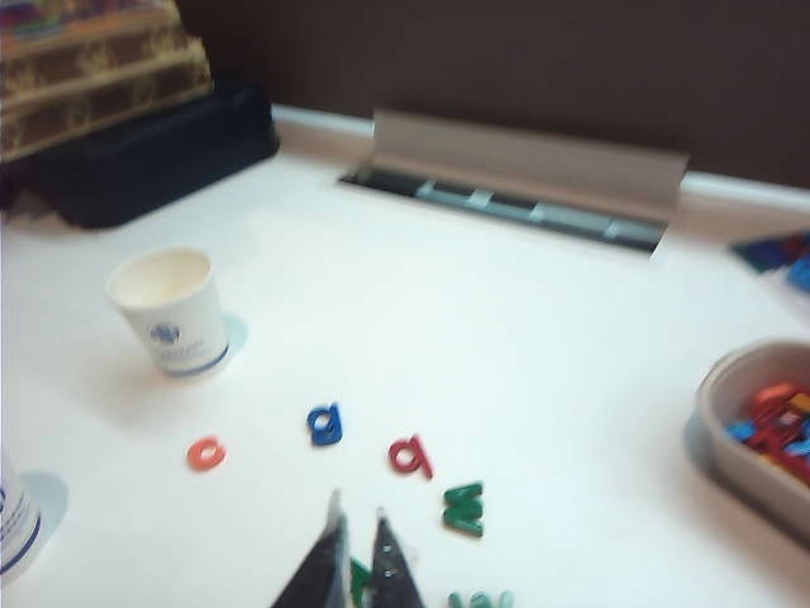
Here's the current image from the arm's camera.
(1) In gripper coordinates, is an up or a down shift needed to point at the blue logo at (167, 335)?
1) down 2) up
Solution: 1
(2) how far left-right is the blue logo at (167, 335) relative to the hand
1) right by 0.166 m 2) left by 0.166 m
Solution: 2
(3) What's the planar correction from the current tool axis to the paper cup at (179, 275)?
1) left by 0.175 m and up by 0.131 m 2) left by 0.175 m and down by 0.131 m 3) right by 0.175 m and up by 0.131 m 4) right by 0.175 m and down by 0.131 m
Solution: 2
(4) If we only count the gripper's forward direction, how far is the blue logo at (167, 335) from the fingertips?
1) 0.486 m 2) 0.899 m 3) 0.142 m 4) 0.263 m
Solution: 4
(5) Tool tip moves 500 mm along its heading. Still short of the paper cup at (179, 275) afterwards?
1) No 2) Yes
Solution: 1
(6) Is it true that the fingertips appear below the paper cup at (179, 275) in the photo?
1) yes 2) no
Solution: 1
